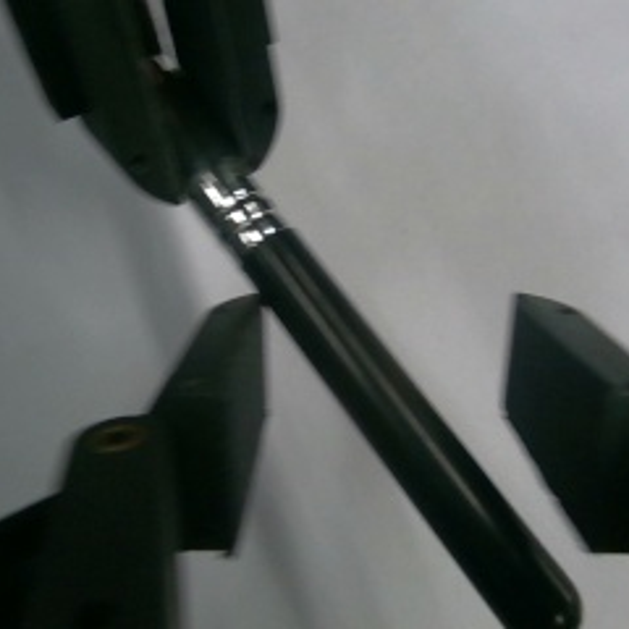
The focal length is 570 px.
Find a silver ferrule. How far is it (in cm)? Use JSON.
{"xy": [231, 205], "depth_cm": 9.8}
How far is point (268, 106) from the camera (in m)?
0.10
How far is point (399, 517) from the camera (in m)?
0.15
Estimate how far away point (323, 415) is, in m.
0.15
